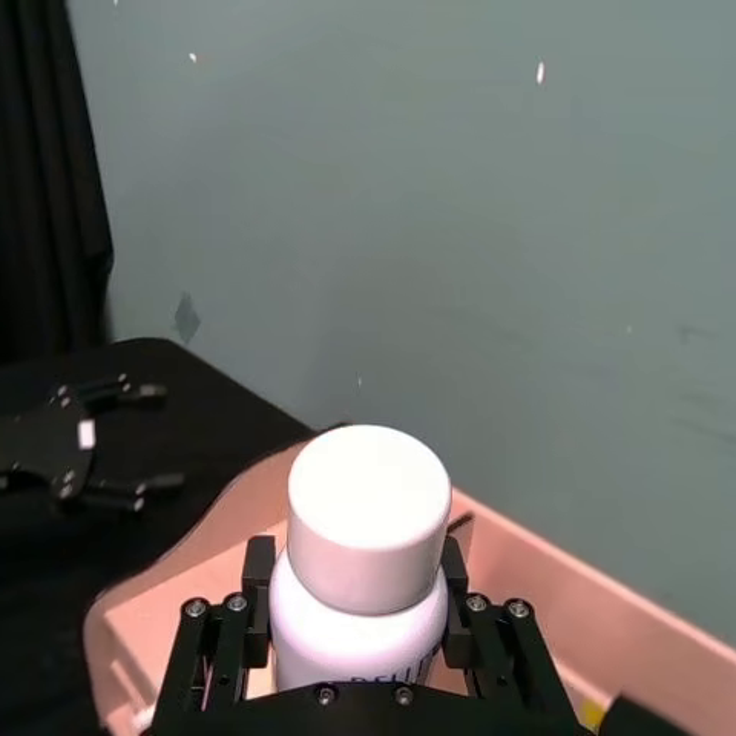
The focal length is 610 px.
(1) Please estimate how far the white bottle at (356, 583) lies from the white cap at (367, 486). Tell me briefly.
Solution: I'd say 19 mm.
(2) Could you tell me the width of the white cap at (367, 486)? Tell me briefly.
Solution: Something like 31 mm.
